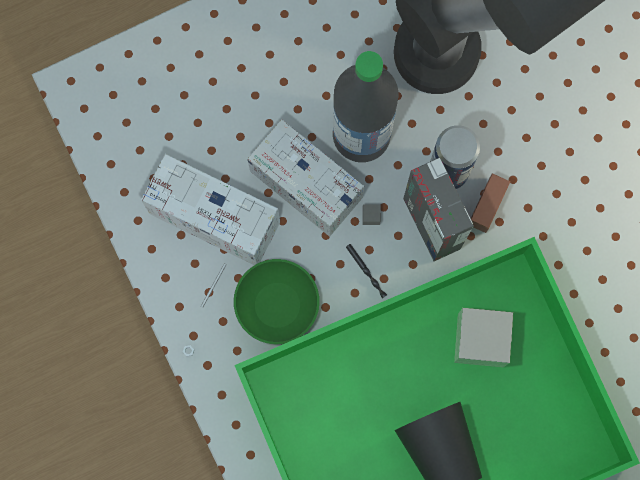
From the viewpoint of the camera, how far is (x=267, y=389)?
1.767 m

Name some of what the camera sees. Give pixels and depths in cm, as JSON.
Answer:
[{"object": "bottle", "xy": [364, 109], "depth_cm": 161.5}]

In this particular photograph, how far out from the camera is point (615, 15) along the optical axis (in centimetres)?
185.7

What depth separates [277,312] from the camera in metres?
1.783

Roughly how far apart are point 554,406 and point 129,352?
38.77 inches

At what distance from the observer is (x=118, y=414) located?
249.5cm

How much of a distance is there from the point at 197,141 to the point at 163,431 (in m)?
0.819

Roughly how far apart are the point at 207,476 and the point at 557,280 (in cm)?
92.1

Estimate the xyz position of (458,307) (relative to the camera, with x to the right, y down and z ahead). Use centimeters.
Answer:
(17.6, 8.6, 178.5)

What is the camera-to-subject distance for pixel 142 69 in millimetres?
1845

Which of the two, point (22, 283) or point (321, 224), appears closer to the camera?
point (321, 224)

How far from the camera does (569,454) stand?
1.752 metres

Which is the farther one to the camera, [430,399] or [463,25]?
[430,399]

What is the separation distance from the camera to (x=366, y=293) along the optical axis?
1.791 m

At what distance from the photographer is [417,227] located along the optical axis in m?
1.803

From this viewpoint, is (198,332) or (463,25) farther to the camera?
(198,332)

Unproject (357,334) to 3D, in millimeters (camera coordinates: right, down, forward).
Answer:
(47, 120, 1779)

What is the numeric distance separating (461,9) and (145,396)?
3.951ft
